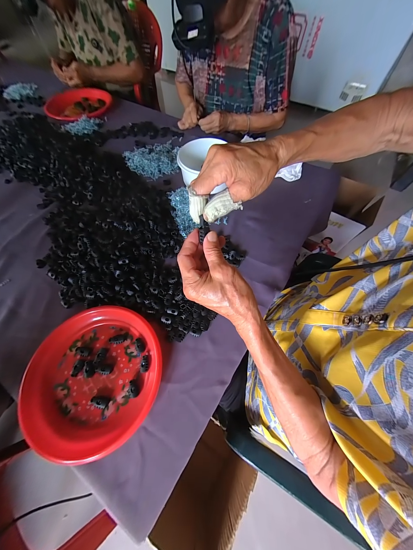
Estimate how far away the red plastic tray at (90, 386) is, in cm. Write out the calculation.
Opposite edges: (90, 309), (90, 462)
Physical span: about 27.4 cm
Span in pixels = 462 - 309 = 153 px
Focal length: about 180 px
Distance from the camera = focal length * physical span / span in pixels = 180 * 27.4 / 153 = 32.2 cm
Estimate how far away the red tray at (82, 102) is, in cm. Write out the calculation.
Opposite edges: (43, 109), (112, 97)
Physical span: about 28.4 cm
Span in pixels = sqrt((112 - 43)^2 + (109 - 97)^2) = 70 px
Distance from the camera = focal length * physical span / span in pixels = 180 * 28.4 / 70 = 73.0 cm
